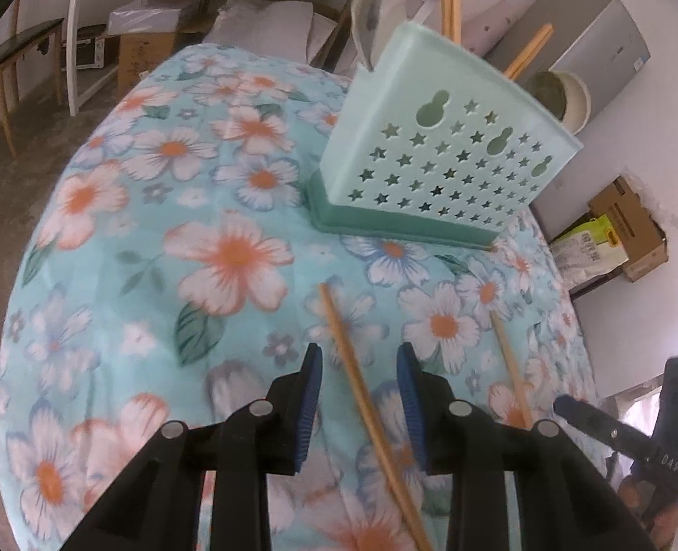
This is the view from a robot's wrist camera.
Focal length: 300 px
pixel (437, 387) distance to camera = 8.6 cm.
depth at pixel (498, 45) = 134.4 cm.
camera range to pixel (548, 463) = 4.7 cm.
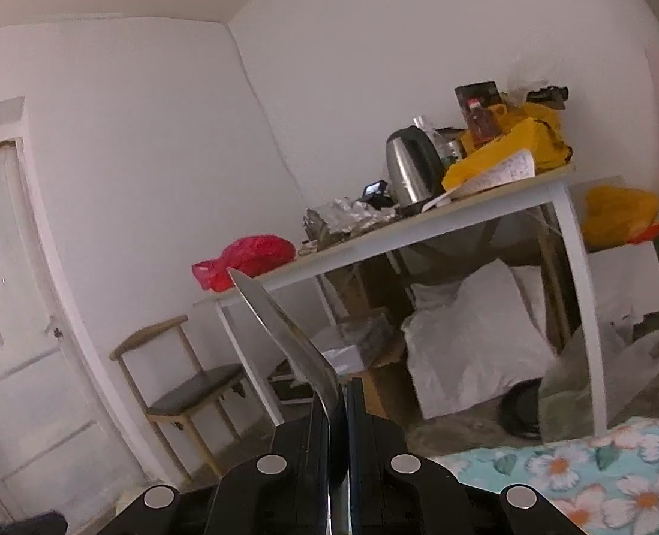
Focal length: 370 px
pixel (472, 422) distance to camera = 109.1 cm.
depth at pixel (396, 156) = 89.6 cm.
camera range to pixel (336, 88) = 212.5 cm.
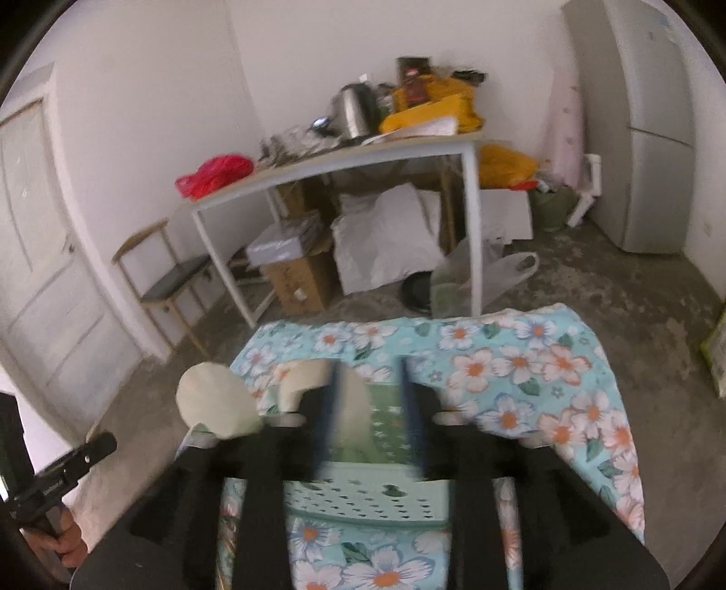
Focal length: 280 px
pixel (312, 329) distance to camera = 45.9 cm.
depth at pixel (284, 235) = 119.4 cm.
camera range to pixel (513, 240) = 137.0 cm.
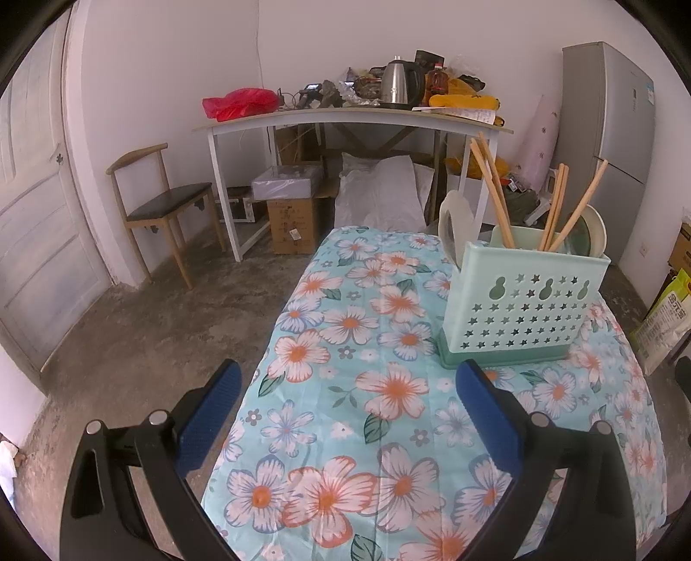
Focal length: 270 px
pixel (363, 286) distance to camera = 35.7 cm.
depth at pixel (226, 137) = 154.8 cm.
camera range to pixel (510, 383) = 22.6 cm.
